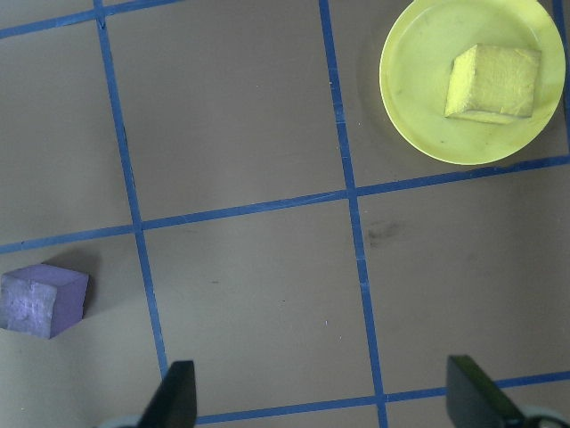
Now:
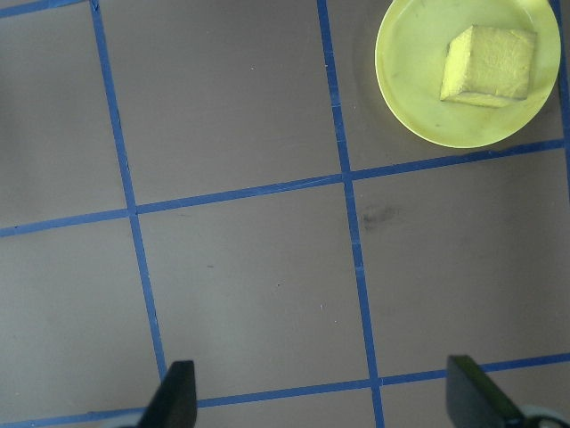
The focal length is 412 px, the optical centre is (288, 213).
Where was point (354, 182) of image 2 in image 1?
[358, 198]
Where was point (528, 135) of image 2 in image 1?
[533, 151]
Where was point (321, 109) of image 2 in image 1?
[326, 125]
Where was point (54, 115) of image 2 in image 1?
[61, 132]
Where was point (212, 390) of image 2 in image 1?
[216, 406]
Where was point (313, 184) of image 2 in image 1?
[317, 200]
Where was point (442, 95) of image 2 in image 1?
[446, 112]
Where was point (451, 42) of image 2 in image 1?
[456, 59]
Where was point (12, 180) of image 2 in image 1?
[18, 196]
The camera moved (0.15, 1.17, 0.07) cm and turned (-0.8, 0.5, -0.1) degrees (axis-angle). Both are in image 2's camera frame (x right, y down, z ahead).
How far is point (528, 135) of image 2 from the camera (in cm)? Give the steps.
Same point in image 1: (533, 151)
Lens distortion: small
With the camera's turn undone = (533, 151) rotated by (0.8, -0.5, 0.1) degrees = (529, 146)
Parallax in y = 146 - 135 = 11 px
Pixels from centre = 146 - 213 = -67 px
Depth = (focal length · move down - pixels from centre · move ahead) / parallax = (412 · 1.17 - (-67) · 0.07) / 11 = (482.04 - (-4.69)) / 11 = 486.73 / 11 = 44.2 cm
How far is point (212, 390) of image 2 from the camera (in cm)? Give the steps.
Same point in image 1: (216, 406)
Lens distortion: small
With the camera's turn undone = (216, 406) rotated by (0.8, -0.5, 0.1) degrees = (212, 399)
Parallax in y = 399 - 390 = 9 px, too small to triangulate
Depth by eye ≈ 49.1 cm
